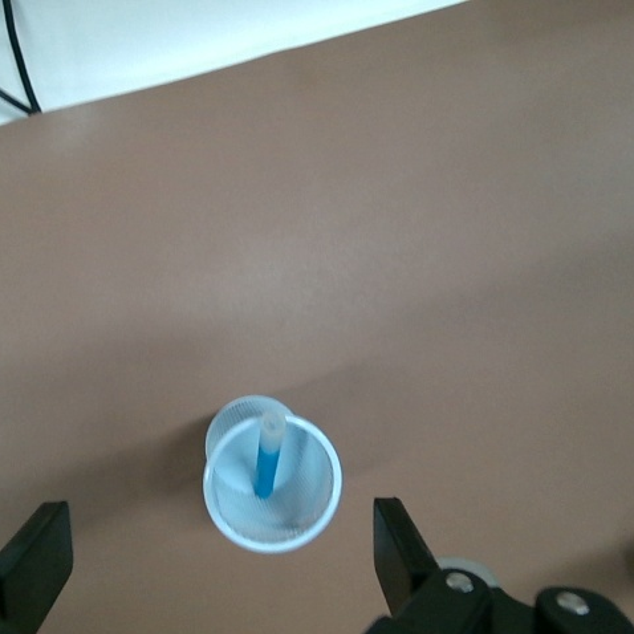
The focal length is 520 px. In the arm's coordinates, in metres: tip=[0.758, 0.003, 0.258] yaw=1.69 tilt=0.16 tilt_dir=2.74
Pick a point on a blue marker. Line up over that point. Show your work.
Blue marker: at (264, 467)
Where the gripper would land: (215, 400)
Gap right in the picture ~ 0.034 m
Gap up in the picture ~ -0.040 m
Picture right, in the arm's axes = (cos(yaw), sin(yaw)) = (cos(1.69), sin(1.69)) = (-0.119, 0.993)
Picture up, in the arm's axes = (-sin(yaw), cos(yaw)) = (-0.993, -0.119)
Move = gap right * picture right + gap up * picture up = 0.034 * (-0.119, 0.993) + (-0.040) * (-0.993, -0.119) = (0.036, 0.039) m
New position = tip + move = (0.758, 0.003) + (0.036, 0.039) = (0.794, 0.042) m
Length of the move = sqrt(0.036**2 + 0.039**2) = 0.053 m
Already lined up (within 0.02 m)? 0.053 >= 0.02, so no
